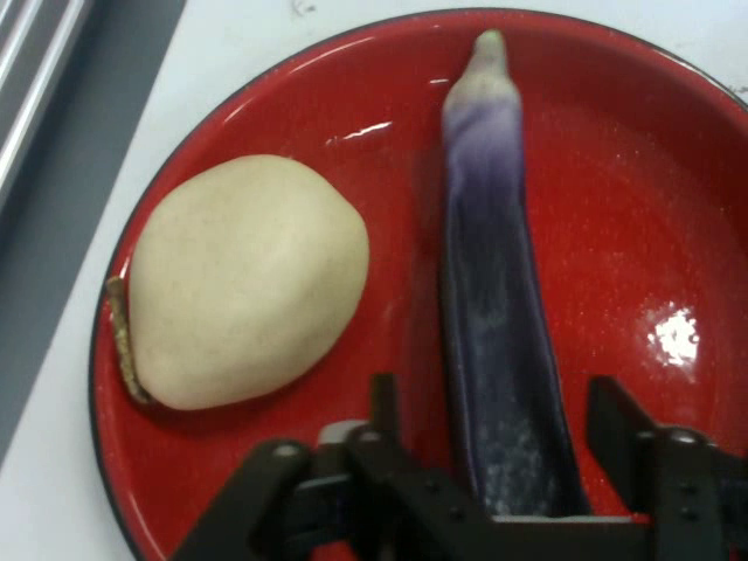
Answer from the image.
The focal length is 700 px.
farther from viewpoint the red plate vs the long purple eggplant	the red plate
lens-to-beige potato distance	20.7 cm
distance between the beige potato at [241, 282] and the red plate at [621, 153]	15.0 cm
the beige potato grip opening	8.6 cm
